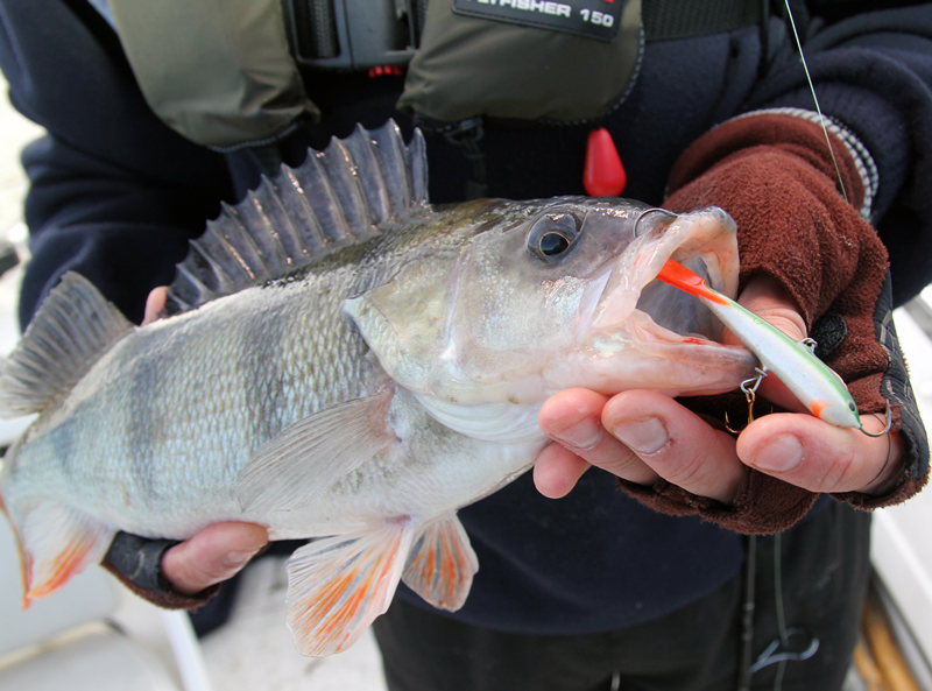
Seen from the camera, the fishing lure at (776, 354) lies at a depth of 21 cm.
